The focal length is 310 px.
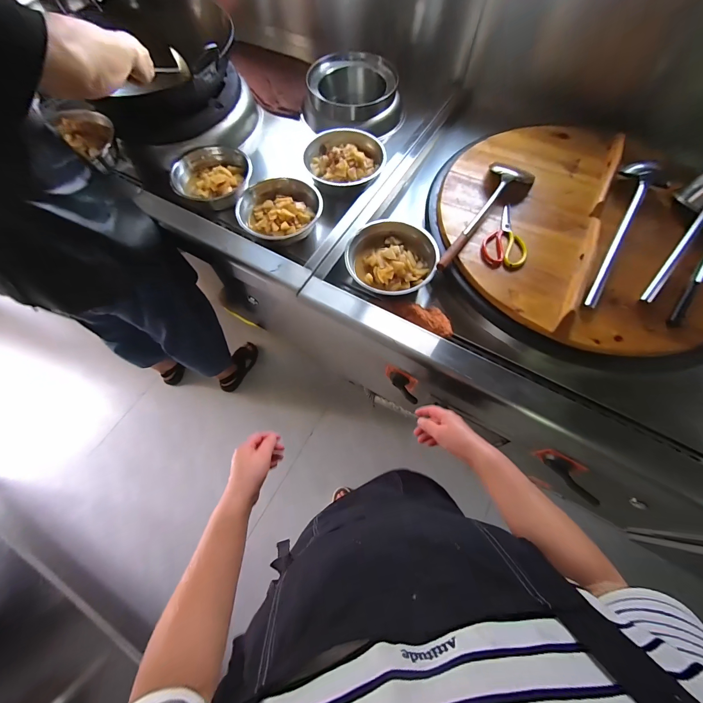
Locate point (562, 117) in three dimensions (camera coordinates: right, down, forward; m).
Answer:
(1.075, -1.188, 1.553)

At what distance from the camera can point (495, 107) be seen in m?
1.72

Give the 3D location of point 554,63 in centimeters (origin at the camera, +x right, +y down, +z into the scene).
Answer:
(97.0, -137.9, 146.1)

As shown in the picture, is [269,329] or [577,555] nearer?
[577,555]

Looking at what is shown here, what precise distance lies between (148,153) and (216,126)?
240 mm

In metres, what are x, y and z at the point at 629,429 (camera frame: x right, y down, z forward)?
(0.597, 0.167, 0.655)

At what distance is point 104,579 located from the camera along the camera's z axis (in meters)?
1.09

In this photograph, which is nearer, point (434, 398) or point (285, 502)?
point (434, 398)

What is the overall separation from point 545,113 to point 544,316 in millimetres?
1594

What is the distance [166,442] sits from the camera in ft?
4.42

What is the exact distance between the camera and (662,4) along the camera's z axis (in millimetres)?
1130

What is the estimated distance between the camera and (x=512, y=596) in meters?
0.23

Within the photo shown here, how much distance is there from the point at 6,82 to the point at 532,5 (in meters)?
2.00

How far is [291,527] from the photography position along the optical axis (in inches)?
48.49

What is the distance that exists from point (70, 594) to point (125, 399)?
115.2 cm

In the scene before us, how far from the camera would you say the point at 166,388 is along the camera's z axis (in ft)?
4.63

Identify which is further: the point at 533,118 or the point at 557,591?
the point at 533,118

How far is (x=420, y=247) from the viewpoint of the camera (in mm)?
816

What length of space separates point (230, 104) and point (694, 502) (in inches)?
62.68

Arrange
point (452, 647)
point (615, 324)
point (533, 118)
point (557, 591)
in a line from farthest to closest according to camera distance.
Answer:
point (533, 118)
point (615, 324)
point (557, 591)
point (452, 647)

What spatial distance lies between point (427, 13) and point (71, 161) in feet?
5.86

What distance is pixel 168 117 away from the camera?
1.00m

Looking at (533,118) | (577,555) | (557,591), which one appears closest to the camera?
(557,591)
